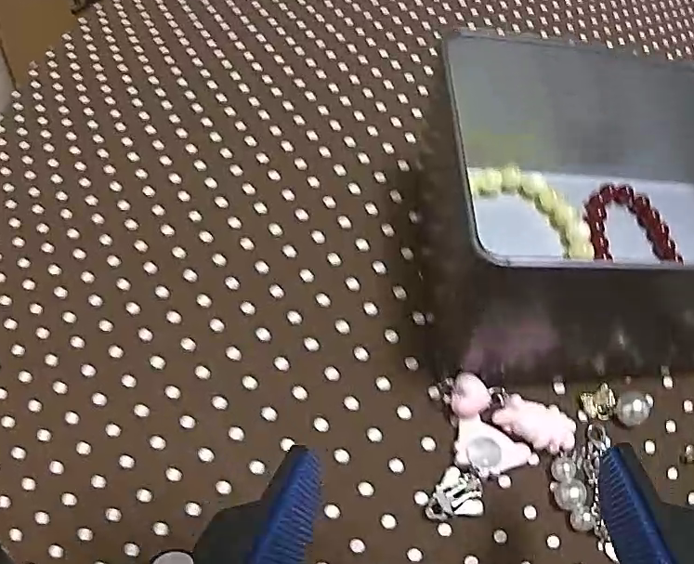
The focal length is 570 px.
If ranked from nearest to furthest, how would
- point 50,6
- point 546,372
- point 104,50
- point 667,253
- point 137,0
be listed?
point 546,372 → point 667,253 → point 104,50 → point 137,0 → point 50,6

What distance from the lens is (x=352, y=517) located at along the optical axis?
15.7cm

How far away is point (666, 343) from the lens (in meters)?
0.159

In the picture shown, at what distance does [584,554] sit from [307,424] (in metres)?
0.094

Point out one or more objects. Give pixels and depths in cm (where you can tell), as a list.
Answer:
- dark red bead bracelet [641, 215]
- grey metal tin [648, 331]: 15.1 cm
- pale yellow bead bracelet [537, 196]
- brown dotted tablecloth [202, 247]: 20.8 cm

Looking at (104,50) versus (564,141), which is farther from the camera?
(104,50)

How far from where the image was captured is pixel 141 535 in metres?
0.152

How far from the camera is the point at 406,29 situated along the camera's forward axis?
0.957 ft

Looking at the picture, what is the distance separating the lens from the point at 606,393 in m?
0.174

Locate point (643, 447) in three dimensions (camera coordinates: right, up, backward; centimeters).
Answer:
(9.6, -5.5, -16.5)

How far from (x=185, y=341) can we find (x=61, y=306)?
5.4cm

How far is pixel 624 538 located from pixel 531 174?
0.166 meters

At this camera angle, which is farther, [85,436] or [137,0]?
[137,0]

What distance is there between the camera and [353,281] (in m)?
0.202

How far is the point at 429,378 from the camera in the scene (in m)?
0.180

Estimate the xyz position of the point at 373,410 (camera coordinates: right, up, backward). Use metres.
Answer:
(0.007, -0.039, -0.175)

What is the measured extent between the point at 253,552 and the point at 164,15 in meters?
0.309

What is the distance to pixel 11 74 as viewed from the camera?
984 millimetres
